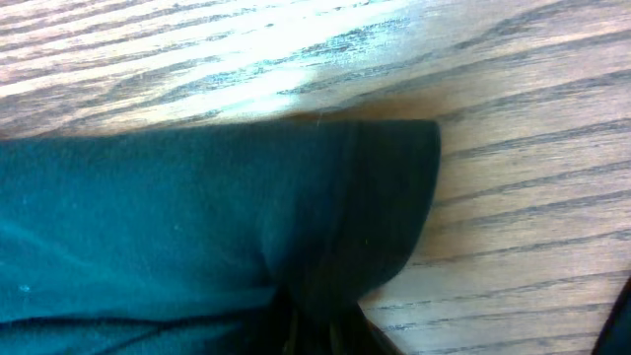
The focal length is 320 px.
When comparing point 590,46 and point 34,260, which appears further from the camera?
point 34,260

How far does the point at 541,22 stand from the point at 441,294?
7.8 centimetres

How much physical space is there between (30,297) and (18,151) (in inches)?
1.96

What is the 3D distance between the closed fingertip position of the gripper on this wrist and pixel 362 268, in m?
0.017

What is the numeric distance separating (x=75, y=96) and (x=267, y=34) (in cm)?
6.2

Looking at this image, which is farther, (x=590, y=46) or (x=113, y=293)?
(x=113, y=293)

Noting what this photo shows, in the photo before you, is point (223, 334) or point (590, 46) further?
point (223, 334)

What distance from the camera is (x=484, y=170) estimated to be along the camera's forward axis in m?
0.088

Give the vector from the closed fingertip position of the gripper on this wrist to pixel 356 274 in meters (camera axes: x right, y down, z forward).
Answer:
(0.013, -0.006, 0.001)

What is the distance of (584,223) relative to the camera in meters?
0.088

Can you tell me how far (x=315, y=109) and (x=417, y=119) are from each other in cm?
2.8

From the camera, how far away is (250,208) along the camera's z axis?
0.305ft

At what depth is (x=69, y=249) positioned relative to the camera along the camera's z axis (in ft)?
0.326

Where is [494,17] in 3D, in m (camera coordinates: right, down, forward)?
(0.046, -0.040, 0.080)

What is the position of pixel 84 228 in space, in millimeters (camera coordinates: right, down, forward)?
(-70, 16, 97)

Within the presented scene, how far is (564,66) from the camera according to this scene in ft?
0.264

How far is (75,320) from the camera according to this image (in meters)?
0.110

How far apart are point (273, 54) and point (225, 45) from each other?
14mm

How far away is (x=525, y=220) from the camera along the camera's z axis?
0.089m

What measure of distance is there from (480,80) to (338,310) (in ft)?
0.223

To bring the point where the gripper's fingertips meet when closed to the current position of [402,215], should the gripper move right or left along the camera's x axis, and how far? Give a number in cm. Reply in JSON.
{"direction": "right", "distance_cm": 2.6}

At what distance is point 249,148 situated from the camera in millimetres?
91

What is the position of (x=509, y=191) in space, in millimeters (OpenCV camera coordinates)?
(55, 4, 88)

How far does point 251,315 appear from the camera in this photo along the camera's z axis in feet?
0.341

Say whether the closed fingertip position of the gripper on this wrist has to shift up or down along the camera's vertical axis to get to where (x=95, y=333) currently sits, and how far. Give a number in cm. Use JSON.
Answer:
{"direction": "down", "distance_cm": 1.9}
